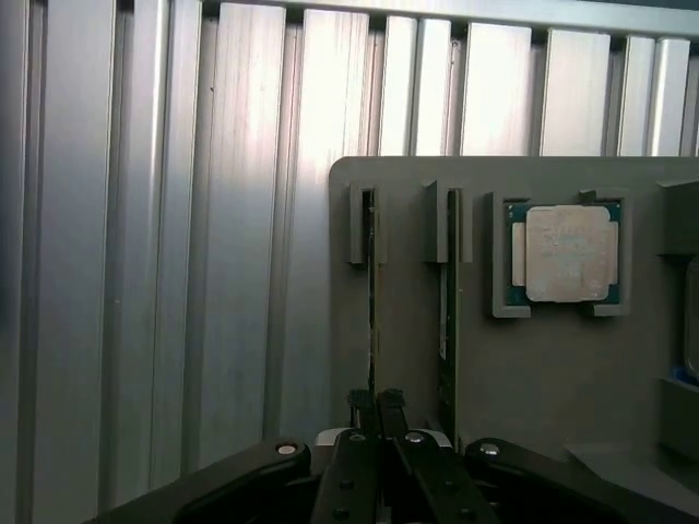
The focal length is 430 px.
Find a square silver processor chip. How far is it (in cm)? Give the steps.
Pixel: (571, 253)
Edges: (570, 205), (570, 301)
Size in the image = 301 − 205 = 96 px
True size ≈ 4.3 cm
Depth = focal length × true size / size in the image = 430 × 4.3 / 96 = 19.3 cm
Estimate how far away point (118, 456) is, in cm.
20.9
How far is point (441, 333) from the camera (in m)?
0.200
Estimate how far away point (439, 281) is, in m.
0.202
